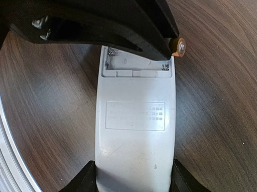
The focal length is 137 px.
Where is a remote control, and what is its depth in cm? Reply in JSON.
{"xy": [136, 128], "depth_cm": 8.4}
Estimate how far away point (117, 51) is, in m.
0.10
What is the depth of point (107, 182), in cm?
8.0
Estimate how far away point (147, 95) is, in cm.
8.7
